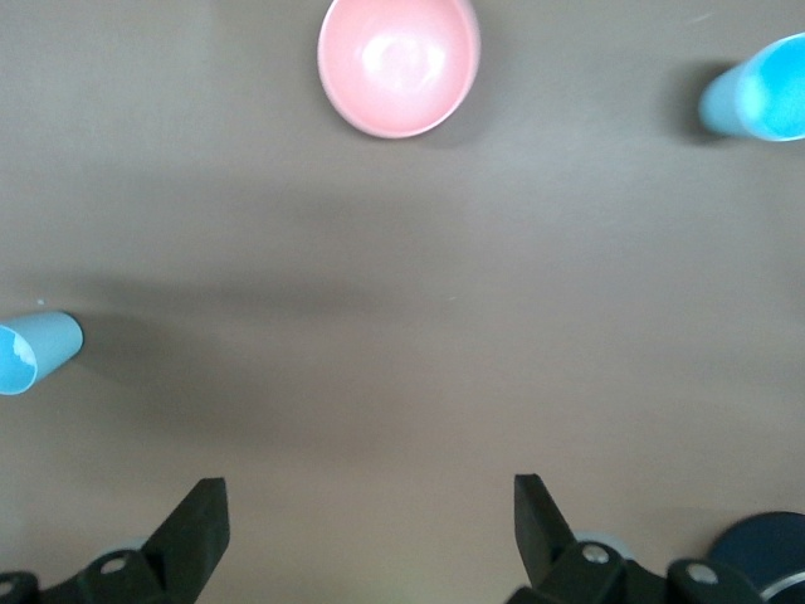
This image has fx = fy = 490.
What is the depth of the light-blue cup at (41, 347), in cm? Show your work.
Real size ≈ 7.3 cm
Edge pixels: (41, 313), (41, 379)
Size in pixels = 379 − 313 = 66 px
Distance from the camera = focal length × real size / size in pixels = 490 × 7.3 / 66 = 54.2 cm
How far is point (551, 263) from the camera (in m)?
0.497
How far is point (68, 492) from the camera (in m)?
0.633
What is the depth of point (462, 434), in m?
0.559
